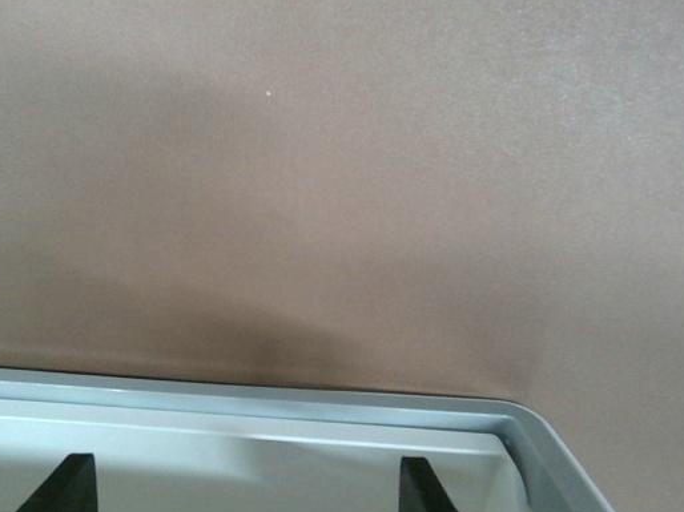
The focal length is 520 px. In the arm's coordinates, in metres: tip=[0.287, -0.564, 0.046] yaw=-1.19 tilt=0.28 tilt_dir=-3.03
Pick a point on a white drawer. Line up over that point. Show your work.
White drawer: pixel (184, 496)
Where the gripper would land: (248, 485)
Gap right in the image: about -0.031 m
Gap up in the image: about -0.031 m
Image right, in the arm's axes = (cos(yaw), sin(yaw)) = (cos(-1.19), sin(-1.19)) = (0.372, -0.928)
Image up, in the arm's axes = (-sin(yaw), cos(yaw)) = (0.928, 0.372)
Move = gap right * image right + gap up * image up = -0.031 * (0.372, -0.928) + (-0.031) * (0.928, 0.372) = (-0.040, 0.017) m
New position = tip + move = (0.287, -0.564) + (-0.040, 0.017) = (0.247, -0.547) m
Length of the move = sqrt((-0.040)^2 + 0.017^2) = 0.043 m
Already lined up (within 0.02 m)? 0.043 >= 0.02, so no
